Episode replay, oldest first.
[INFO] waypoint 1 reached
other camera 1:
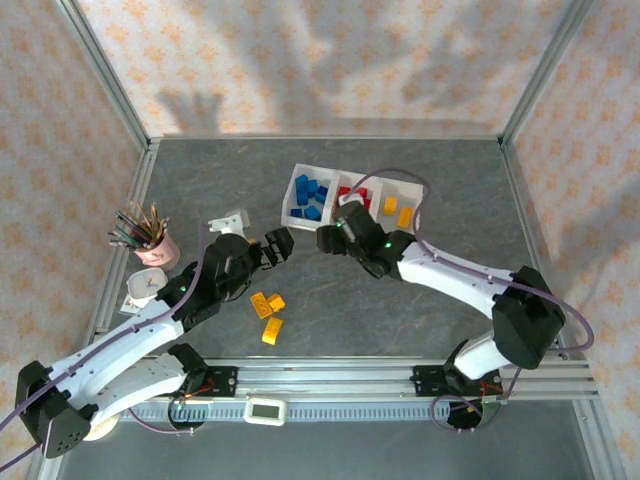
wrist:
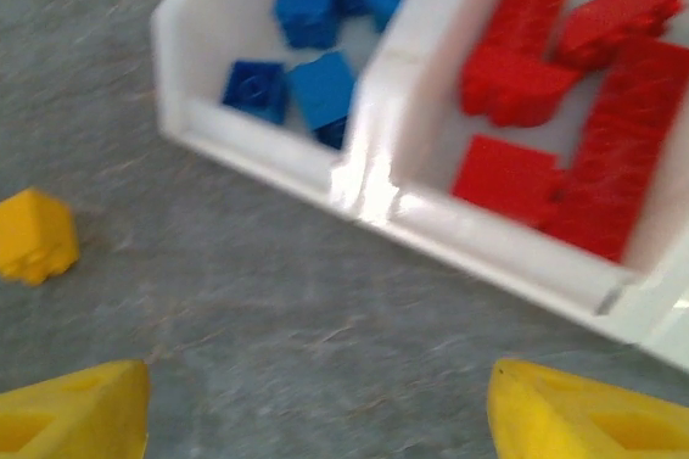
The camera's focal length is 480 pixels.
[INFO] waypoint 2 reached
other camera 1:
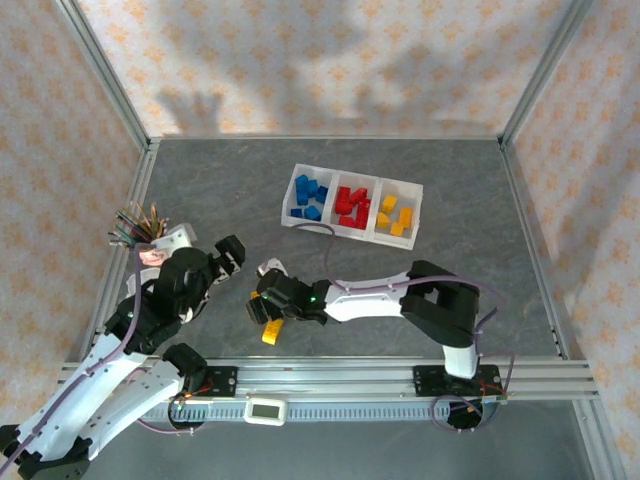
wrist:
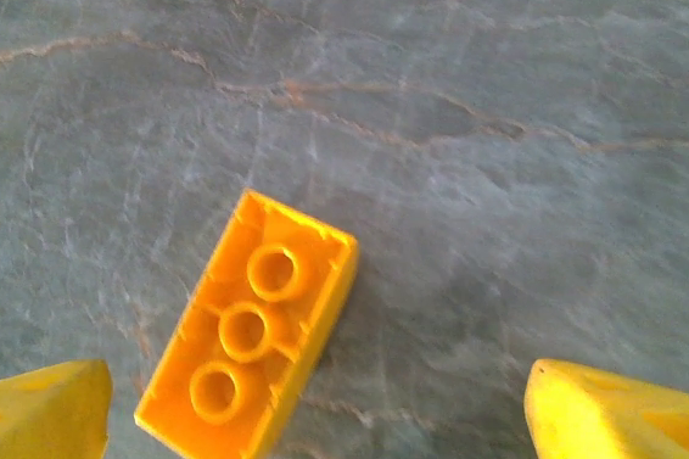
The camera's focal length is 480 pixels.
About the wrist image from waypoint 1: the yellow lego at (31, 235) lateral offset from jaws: Left by 6 inches
